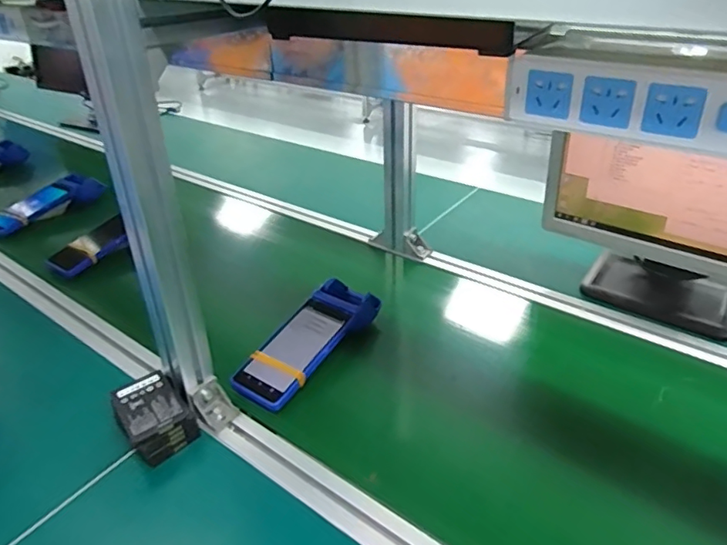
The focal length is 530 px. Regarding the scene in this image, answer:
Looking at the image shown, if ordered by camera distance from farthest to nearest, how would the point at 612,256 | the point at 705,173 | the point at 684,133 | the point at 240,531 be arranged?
the point at 612,256 > the point at 705,173 > the point at 240,531 > the point at 684,133

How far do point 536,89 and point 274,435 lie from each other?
18.43 inches

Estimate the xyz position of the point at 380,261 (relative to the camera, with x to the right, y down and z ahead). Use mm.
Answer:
(32, -25, 970)

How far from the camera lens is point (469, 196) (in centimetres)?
111.8

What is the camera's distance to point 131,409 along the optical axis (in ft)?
1.95

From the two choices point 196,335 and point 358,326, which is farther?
point 358,326

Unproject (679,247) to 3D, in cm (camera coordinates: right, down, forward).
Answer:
(45.9, -3.9, 76.0)

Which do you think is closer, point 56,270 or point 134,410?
point 134,410

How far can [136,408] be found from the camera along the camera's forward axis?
0.60 metres

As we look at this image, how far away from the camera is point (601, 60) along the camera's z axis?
35.4cm

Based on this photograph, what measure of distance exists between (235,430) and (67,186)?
0.80 metres

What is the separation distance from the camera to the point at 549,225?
84.2cm

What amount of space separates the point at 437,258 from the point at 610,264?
28.3 centimetres

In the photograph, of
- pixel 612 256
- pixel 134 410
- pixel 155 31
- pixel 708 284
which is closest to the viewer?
pixel 155 31

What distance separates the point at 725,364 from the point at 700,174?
260 millimetres

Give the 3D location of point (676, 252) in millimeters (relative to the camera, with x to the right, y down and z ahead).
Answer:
(459, -33, 768)

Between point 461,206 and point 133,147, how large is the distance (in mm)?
725

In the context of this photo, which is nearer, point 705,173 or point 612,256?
point 705,173

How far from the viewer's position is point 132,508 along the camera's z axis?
56.2cm

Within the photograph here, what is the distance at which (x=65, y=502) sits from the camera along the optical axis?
56.5cm

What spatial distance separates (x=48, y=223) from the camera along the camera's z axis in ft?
3.63

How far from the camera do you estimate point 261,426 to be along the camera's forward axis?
642 millimetres

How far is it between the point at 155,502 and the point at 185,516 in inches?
1.45
